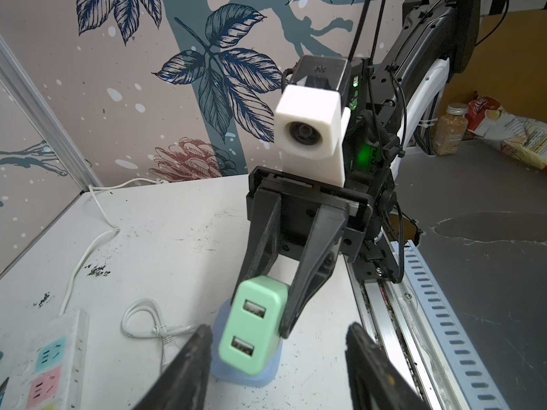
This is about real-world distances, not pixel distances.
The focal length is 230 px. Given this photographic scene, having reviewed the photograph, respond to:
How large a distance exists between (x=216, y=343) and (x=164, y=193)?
44.6cm

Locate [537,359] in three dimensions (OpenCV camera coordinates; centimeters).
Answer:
(32.2, 17.6, 28.2)

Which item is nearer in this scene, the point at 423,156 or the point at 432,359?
the point at 432,359

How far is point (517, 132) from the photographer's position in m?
0.530

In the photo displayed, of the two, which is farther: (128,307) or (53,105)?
(53,105)

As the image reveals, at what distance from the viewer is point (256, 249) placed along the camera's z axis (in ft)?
0.508

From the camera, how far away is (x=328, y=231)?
0.155 metres

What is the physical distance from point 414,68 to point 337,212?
0.241m

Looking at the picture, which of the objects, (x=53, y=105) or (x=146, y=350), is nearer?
(x=146, y=350)

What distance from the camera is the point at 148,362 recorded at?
342 millimetres

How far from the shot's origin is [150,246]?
0.511 m

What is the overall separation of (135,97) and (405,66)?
604mm

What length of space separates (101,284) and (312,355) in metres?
0.407

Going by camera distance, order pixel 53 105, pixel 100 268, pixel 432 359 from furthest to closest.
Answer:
pixel 53 105
pixel 100 268
pixel 432 359

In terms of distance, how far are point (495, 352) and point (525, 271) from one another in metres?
0.152

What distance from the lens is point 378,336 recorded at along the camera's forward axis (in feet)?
1.089

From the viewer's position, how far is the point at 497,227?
424 millimetres

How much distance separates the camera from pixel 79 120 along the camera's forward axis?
0.639 m

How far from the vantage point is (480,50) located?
0.535m

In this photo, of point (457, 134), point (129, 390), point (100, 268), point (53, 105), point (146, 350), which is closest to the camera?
point (129, 390)

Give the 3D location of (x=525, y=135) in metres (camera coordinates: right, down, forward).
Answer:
(0.580, -0.149, 0.521)

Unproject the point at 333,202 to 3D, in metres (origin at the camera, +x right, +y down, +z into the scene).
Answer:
(0.044, -0.002, 0.169)

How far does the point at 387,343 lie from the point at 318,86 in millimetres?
335
